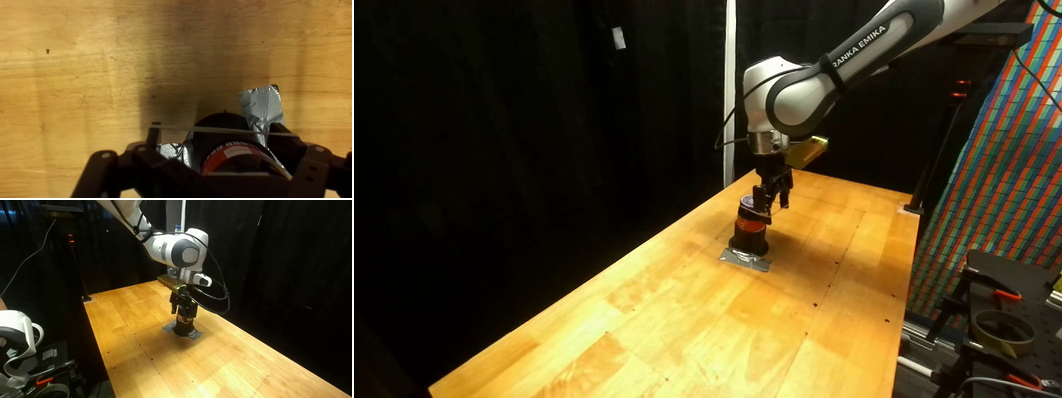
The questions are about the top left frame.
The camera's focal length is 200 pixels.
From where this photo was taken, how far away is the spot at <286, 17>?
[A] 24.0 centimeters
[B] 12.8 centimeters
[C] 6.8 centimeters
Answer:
A
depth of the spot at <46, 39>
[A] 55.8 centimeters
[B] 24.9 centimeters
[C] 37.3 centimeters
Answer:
B
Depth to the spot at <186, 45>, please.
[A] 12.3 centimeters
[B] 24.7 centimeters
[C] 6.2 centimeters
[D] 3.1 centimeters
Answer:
B
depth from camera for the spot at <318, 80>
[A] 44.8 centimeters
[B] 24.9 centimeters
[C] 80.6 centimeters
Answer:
B
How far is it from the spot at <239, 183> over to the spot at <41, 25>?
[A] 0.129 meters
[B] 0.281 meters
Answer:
B
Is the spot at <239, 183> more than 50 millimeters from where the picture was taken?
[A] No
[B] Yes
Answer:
B
